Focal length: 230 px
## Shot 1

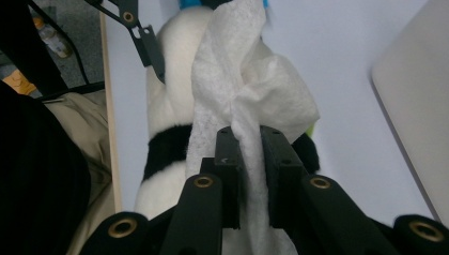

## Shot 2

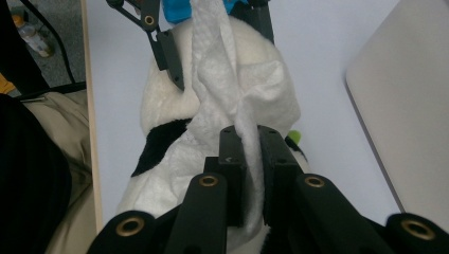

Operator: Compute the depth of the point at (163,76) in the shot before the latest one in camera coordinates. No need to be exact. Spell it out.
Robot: Fifteen centimetres.
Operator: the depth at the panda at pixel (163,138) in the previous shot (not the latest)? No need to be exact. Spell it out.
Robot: Fourteen centimetres.
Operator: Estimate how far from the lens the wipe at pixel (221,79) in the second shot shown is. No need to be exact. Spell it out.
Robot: Twelve centimetres.
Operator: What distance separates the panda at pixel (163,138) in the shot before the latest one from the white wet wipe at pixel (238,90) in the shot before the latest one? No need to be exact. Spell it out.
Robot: Six centimetres.
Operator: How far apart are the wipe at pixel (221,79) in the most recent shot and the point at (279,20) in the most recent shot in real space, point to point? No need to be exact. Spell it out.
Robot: Twenty-eight centimetres.
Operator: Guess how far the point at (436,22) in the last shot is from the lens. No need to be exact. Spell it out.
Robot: Eighteen centimetres.
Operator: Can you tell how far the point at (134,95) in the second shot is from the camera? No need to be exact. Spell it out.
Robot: Twenty-eight centimetres.
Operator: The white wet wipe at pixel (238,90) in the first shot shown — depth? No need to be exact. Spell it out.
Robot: Eleven centimetres.
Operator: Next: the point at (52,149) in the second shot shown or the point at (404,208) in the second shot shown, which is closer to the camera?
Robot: The point at (404,208) in the second shot shown.
